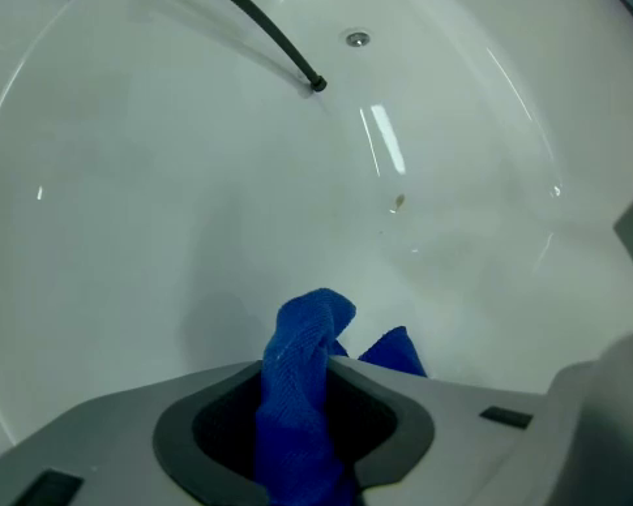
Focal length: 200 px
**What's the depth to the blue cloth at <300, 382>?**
About 0.073 m

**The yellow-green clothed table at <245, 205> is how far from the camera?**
Not in view

